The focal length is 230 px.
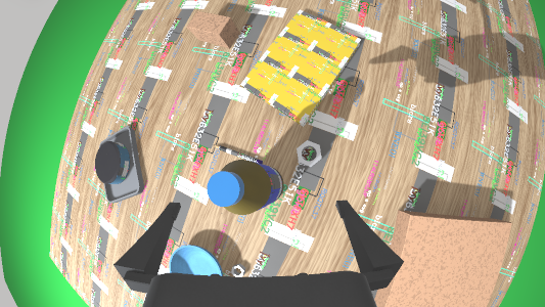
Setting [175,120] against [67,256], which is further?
[67,256]

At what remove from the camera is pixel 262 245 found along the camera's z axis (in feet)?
1.073

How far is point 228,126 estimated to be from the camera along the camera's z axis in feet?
1.174

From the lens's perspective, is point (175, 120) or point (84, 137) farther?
point (84, 137)

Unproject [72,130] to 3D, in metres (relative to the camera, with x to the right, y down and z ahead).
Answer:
(-0.538, -0.065, 0.454)

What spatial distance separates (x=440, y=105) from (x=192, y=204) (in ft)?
1.416

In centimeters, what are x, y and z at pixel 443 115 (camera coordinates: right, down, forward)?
(27.0, -6.0, 29.2)

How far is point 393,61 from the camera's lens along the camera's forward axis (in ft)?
1.038

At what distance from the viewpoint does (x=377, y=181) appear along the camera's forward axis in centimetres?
30.5

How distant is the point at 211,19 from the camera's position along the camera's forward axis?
1.096 feet

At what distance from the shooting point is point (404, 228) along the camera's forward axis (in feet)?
0.834

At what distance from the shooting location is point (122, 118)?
41.1 cm

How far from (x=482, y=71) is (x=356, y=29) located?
0.253 metres

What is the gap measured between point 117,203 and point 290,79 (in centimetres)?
41.1

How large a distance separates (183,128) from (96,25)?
2210 millimetres

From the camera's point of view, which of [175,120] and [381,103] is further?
[175,120]

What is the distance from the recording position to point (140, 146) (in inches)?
15.39
